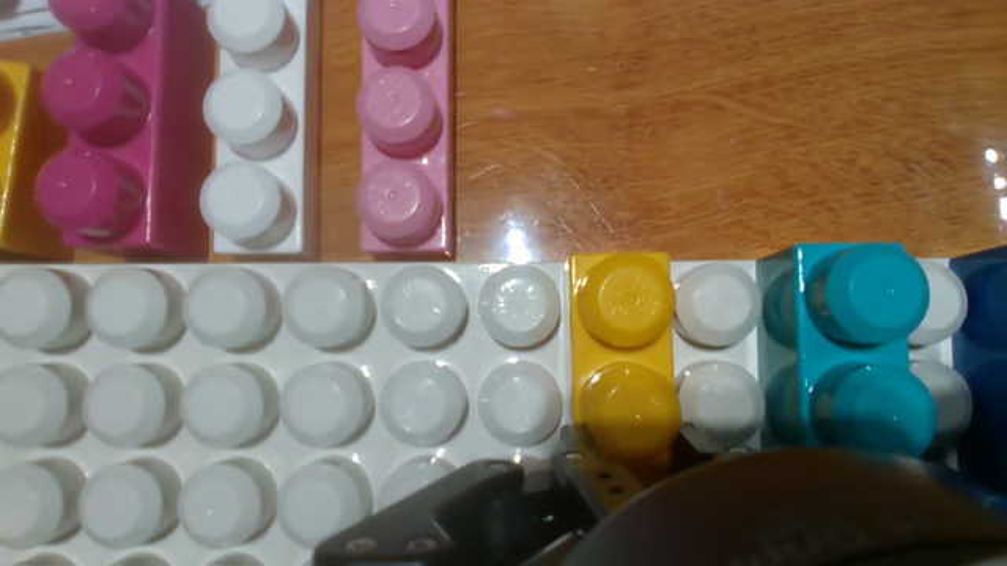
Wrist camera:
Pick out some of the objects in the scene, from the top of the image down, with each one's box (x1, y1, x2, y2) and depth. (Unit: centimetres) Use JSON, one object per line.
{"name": "magenta toy brick", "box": [36, 0, 216, 258], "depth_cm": 22.8}
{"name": "magenta toy brick", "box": [357, 0, 455, 256], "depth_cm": 23.4}
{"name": "white toy brick", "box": [201, 0, 323, 258], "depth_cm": 23.4}
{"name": "blue toy brick", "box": [758, 244, 936, 456], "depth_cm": 19.3}
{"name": "white toy brick", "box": [909, 259, 972, 467], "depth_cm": 23.0}
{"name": "white toy brick", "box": [670, 261, 765, 453], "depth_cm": 22.5}
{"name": "white building block baseplate", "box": [0, 264, 570, 566], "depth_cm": 23.5}

